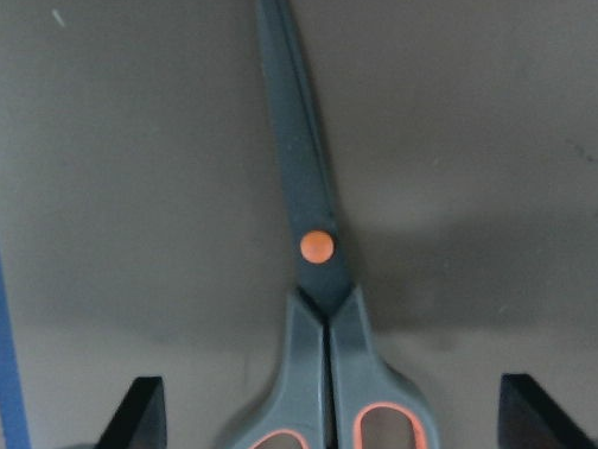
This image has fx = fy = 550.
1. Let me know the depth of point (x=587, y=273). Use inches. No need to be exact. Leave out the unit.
7
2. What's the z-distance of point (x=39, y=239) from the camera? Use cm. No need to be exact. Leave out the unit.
17
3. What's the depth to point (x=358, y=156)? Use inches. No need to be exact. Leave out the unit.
6
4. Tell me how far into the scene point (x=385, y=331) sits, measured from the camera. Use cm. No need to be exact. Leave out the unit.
17
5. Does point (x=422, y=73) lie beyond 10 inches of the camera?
no
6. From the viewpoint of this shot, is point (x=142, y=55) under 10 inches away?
yes
